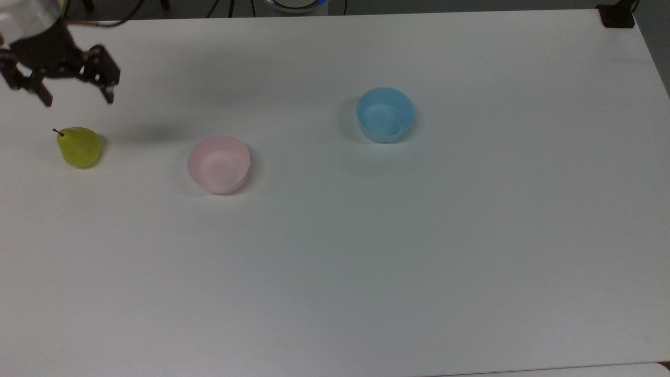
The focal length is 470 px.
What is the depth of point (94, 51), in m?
0.643
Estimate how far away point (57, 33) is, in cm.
59.0
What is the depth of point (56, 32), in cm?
58.9
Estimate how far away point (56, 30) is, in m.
0.587
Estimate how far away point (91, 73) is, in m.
0.673
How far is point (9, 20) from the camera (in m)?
0.529
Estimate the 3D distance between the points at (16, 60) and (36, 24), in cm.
11.8
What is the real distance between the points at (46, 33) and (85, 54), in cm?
6.6
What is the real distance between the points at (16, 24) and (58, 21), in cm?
6.6
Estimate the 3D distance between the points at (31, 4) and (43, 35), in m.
0.048
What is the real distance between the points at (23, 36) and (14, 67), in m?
0.110
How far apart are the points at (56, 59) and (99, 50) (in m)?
0.056
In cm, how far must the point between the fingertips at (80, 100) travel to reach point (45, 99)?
4.6
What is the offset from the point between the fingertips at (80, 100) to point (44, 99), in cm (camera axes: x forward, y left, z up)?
-2.5, 4.1, -0.4
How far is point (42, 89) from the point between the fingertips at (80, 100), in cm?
5.1
